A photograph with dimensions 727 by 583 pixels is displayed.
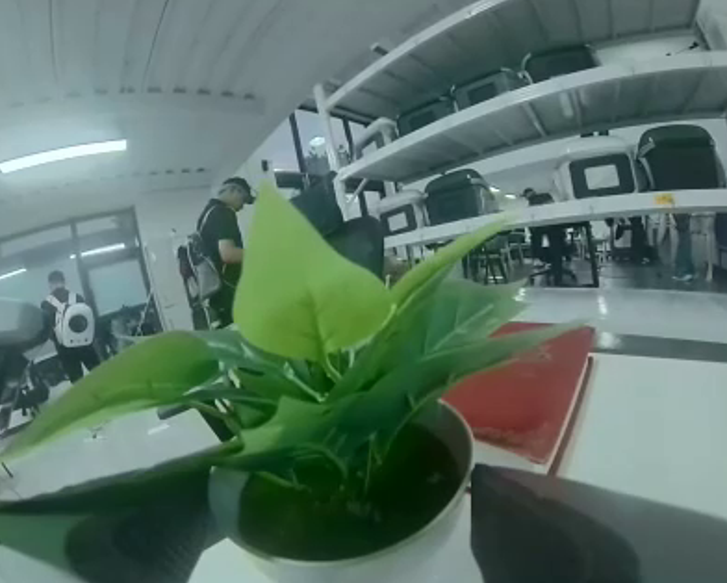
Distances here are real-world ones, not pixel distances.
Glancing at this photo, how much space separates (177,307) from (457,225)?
348.6 centimetres

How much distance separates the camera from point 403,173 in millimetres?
1647

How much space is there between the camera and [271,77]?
88.24 inches

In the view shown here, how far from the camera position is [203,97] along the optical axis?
7.150 feet

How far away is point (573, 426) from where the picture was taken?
20.0 centimetres

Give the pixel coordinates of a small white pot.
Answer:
(344, 541)

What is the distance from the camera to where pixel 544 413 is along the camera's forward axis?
0.162 metres

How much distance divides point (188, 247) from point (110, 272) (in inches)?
114.25

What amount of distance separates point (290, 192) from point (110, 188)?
306.4cm

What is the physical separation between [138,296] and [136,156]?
1.863 m

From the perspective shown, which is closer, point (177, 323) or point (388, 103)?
point (388, 103)

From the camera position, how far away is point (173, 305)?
3.140 metres

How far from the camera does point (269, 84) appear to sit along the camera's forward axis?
2339 millimetres

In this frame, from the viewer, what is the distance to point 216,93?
222.3 cm

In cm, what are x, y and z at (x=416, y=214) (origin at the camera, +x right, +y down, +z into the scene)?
(26.7, -38.9, 140.2)

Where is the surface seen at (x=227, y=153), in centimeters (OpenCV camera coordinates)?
(-177.2, -190.9, 335.9)

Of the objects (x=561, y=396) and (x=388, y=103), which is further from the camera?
(x=388, y=103)

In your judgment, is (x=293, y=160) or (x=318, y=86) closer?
(x=318, y=86)
